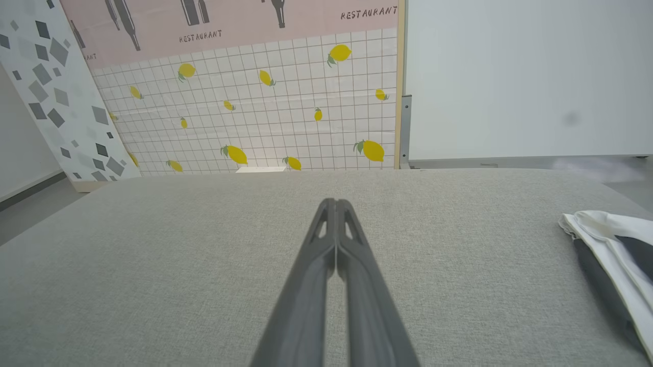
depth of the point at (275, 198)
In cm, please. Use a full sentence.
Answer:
The point at (275, 198) appears at a camera distance of 42.1 centimeters.
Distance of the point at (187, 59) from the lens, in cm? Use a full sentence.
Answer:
The picture puts the point at (187, 59) at a depth of 93.6 centimeters.
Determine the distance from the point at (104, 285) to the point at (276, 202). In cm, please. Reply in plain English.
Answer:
Straight-line distance, the point at (104, 285) to the point at (276, 202): 23.8 centimeters.
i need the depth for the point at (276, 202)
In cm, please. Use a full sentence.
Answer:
Measured from the camera, the point at (276, 202) is 40.7 centimeters away.
